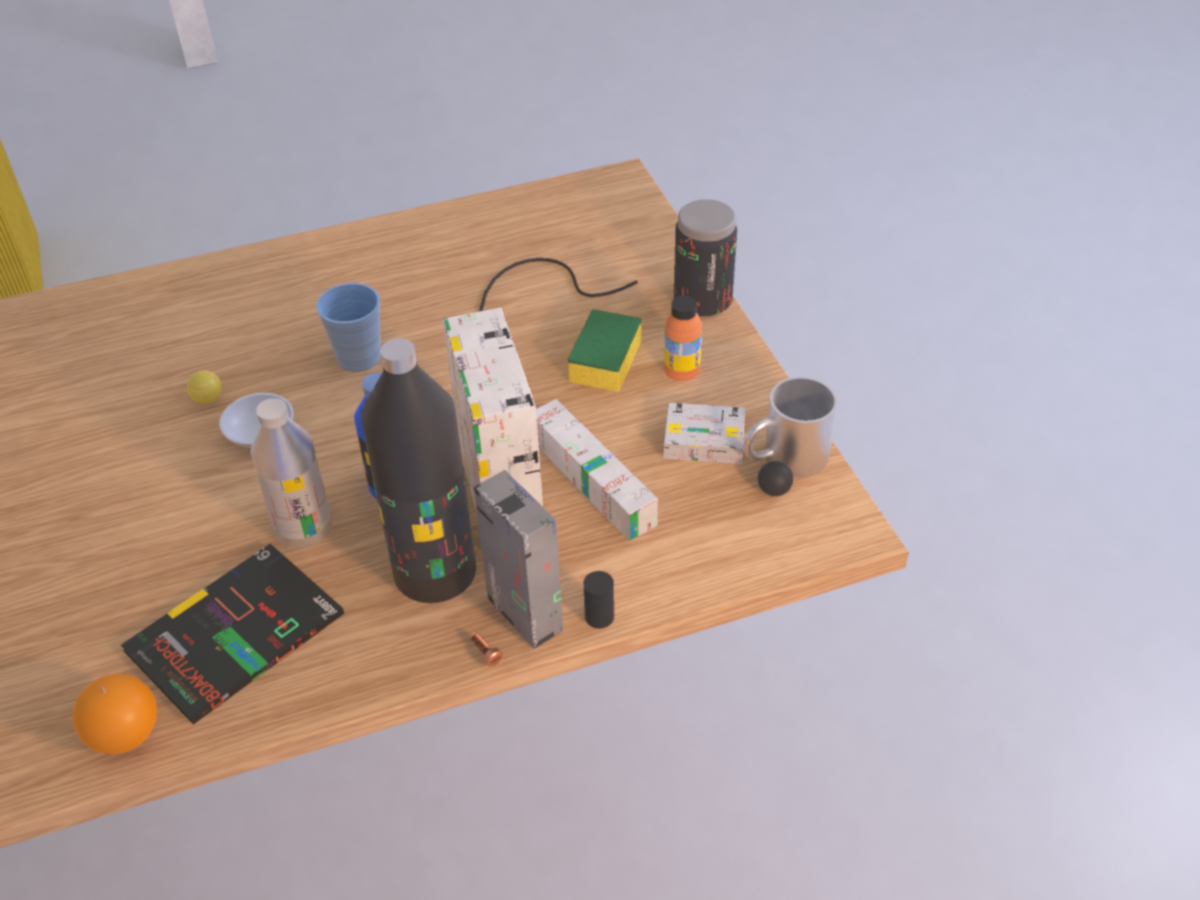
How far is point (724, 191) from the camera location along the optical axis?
312.7 cm

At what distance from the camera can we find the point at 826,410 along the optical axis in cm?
148.6

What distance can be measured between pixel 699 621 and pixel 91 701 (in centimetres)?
59.0

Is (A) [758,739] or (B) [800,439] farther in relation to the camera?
(A) [758,739]

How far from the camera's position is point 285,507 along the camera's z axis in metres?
1.384

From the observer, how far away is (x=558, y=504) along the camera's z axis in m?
1.468

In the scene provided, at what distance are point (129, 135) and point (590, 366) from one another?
87.92 inches

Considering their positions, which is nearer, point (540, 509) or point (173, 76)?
point (540, 509)

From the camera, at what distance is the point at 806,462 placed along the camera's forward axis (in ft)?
4.832

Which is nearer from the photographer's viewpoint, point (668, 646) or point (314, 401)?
point (314, 401)

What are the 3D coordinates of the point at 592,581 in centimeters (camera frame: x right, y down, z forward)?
(-0.7, 13.1, 132.0)

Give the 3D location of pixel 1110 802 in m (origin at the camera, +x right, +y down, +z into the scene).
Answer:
(0.770, 0.532, 2.004)

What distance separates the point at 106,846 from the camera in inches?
78.11

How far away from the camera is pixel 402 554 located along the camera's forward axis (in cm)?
132.7

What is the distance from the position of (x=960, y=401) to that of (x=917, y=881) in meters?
1.031

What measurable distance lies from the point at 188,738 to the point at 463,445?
41.4cm

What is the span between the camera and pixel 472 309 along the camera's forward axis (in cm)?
170.6
